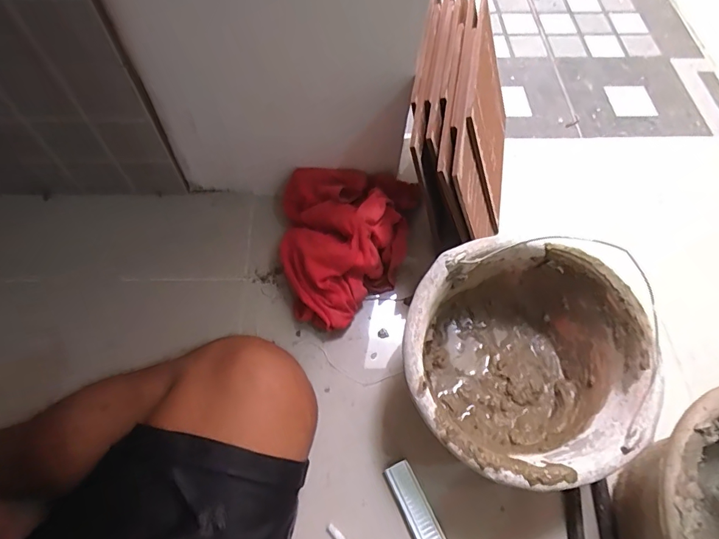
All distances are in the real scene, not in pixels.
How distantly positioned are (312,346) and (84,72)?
43.8cm

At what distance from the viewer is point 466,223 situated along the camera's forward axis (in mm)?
534

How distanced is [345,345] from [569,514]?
32.5 centimetres

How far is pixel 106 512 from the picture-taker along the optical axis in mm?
383

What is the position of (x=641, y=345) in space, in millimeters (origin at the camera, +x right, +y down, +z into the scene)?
(291, 76, 476)

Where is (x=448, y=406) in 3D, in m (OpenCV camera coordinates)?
(0.107, 0.164, 0.557)

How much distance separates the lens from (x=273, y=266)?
65.3 cm

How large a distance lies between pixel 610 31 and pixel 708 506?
3.119 feet

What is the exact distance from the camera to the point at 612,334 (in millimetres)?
511

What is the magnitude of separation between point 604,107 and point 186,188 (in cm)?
80.6

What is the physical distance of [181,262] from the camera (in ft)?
2.174

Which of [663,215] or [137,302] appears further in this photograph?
[663,215]

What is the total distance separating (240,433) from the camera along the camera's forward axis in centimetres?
39.9

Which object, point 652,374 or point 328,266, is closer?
point 652,374

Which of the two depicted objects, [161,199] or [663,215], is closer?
[161,199]

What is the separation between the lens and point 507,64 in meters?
0.912

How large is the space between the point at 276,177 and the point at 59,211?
351mm

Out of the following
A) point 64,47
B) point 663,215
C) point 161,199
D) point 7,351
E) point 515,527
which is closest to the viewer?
point 64,47

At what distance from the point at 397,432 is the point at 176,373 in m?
0.277

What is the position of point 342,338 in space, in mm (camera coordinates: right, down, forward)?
(-25, 94, 624)

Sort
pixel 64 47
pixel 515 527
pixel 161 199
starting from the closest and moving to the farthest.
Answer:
pixel 64 47, pixel 515 527, pixel 161 199

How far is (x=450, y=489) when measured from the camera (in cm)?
56.4

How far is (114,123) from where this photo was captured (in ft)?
1.847
